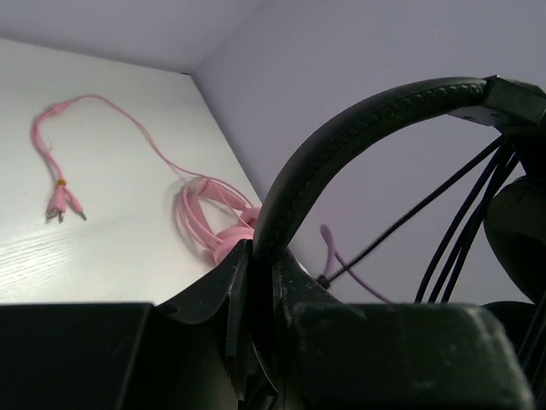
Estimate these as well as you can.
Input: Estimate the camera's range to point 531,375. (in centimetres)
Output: About 12.9 cm
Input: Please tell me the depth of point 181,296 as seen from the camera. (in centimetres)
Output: About 8.5 cm
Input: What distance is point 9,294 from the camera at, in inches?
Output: About 14.4 in
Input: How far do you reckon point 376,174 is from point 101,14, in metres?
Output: About 0.614 m
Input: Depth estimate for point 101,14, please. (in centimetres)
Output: About 56.6 cm
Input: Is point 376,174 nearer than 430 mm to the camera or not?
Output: No
